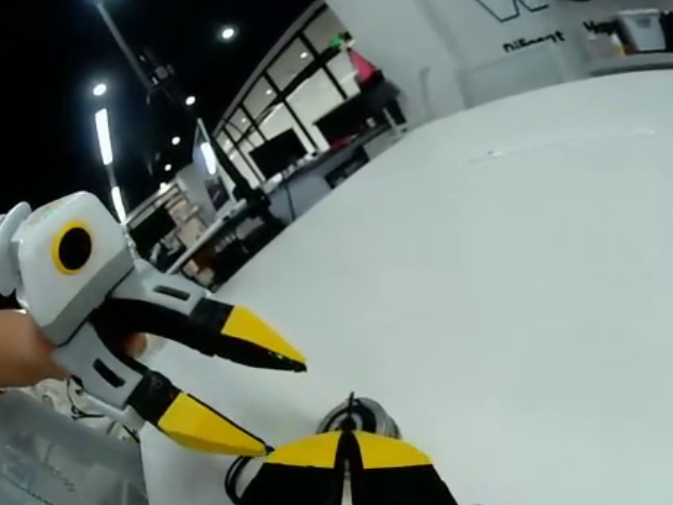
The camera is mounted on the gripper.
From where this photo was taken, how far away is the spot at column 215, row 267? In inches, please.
130.8 in
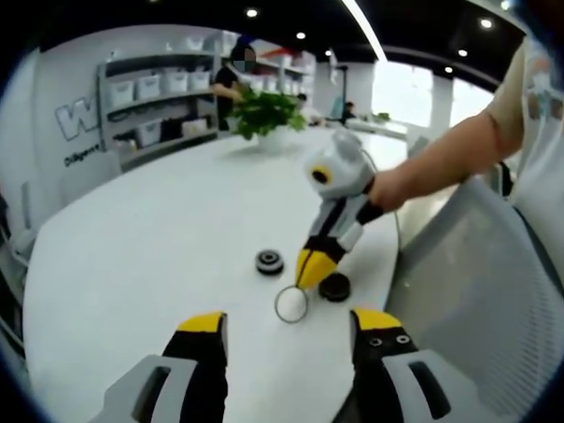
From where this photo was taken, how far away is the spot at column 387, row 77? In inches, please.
146.2 in
